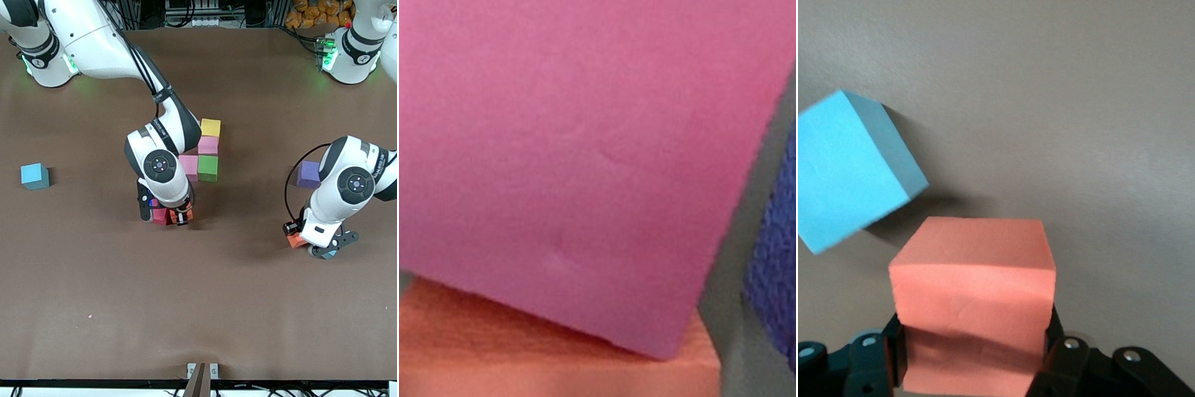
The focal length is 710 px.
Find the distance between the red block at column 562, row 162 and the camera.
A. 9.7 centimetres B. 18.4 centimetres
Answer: A
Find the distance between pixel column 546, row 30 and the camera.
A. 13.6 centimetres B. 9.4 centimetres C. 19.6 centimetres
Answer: B
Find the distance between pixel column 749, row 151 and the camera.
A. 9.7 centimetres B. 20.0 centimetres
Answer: A
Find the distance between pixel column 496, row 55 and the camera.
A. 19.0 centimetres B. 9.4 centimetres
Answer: B
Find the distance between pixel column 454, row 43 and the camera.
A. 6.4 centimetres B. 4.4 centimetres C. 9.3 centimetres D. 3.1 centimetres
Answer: C
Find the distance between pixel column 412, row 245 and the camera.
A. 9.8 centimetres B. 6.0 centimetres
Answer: A
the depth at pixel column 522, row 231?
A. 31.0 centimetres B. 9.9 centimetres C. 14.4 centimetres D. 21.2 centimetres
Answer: B
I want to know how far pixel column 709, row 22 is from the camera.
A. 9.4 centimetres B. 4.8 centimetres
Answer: A
